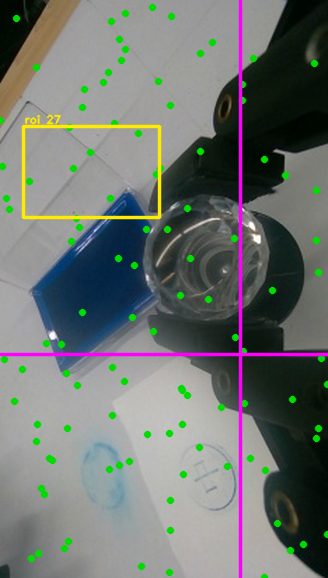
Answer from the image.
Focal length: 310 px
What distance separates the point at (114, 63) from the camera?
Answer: 27 centimeters
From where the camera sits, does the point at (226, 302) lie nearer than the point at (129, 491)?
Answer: yes
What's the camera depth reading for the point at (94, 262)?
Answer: 24 centimeters
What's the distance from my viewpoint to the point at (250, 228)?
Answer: 8 centimeters
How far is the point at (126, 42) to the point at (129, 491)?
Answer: 37 centimeters
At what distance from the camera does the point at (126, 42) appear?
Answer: 27 centimeters
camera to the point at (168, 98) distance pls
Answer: 24 centimeters
